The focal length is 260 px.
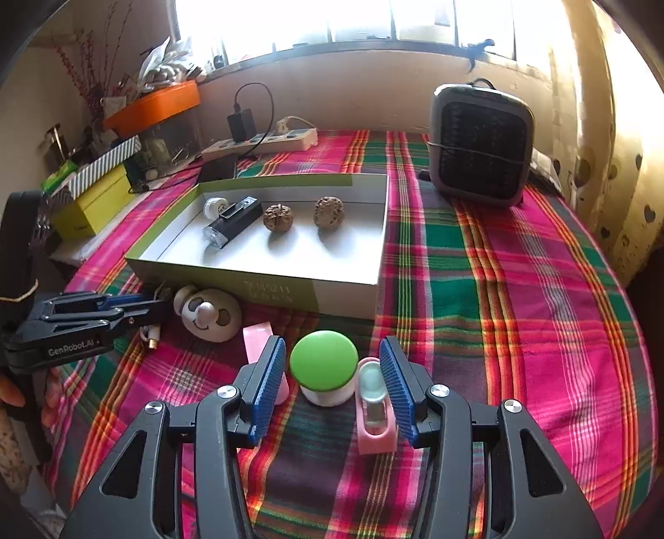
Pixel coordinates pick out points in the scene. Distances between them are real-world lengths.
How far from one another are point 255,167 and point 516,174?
375 mm

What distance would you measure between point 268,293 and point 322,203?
0.10 metres

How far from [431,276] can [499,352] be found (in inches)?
3.10

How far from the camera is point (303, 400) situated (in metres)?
0.13

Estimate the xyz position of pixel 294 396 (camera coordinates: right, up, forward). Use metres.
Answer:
(-0.020, -0.069, 0.136)

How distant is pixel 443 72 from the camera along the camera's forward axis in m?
0.37

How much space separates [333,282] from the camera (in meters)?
0.15

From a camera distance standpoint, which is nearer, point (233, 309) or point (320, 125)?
point (233, 309)

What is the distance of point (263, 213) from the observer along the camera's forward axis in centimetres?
27.0

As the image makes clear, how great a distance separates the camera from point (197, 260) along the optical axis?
0.758ft

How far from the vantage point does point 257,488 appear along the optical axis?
0.320ft

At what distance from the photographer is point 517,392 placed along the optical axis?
0.11 metres

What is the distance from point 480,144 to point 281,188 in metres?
0.22

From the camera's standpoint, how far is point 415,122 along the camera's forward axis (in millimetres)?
472

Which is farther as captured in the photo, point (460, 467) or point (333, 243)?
point (333, 243)

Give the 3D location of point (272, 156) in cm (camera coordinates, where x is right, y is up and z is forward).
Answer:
(-10.4, 22.1, 41.7)

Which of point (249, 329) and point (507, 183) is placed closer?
point (249, 329)
